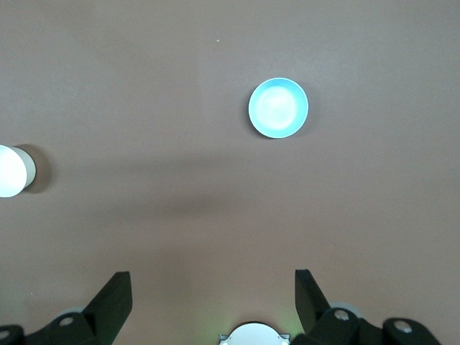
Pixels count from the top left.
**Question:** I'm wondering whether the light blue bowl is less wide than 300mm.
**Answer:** yes

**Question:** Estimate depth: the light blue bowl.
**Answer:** Looks like 599mm.

